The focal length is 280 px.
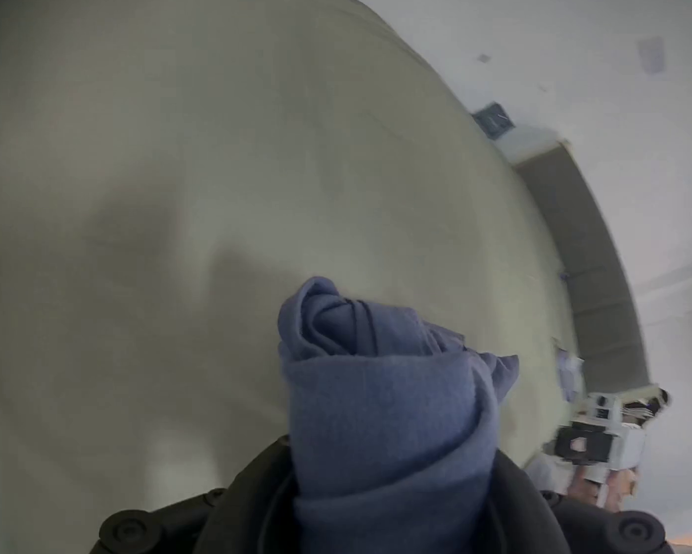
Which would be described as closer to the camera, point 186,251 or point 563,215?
point 186,251

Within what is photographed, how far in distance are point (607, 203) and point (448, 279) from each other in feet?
6.949

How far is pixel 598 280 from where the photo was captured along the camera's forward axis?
791 mm

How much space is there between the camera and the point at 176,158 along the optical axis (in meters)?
0.146

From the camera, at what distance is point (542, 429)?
1.415ft

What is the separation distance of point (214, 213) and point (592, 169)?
1938 mm

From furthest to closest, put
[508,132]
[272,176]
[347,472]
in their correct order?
[508,132] > [272,176] > [347,472]

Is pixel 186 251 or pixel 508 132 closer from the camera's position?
pixel 186 251

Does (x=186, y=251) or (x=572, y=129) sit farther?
(x=572, y=129)

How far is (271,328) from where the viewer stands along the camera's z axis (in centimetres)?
15.6

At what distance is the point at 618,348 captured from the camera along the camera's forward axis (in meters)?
0.669

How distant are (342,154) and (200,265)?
174 mm

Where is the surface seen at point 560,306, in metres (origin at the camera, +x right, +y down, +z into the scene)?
(0.774, 0.093, 0.815)

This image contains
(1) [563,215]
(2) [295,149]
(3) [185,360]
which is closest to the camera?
(3) [185,360]

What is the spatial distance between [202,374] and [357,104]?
333 millimetres

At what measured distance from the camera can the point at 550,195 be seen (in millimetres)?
1022

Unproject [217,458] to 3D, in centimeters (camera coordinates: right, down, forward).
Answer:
(-6.6, 8.5, 11.0)

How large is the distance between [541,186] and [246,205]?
1.369m

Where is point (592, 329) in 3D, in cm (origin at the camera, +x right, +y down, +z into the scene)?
(91.7, 17.9, 76.4)

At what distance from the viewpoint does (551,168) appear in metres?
1.043

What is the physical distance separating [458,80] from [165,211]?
119.3cm

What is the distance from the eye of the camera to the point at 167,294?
123 millimetres

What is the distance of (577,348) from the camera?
789mm
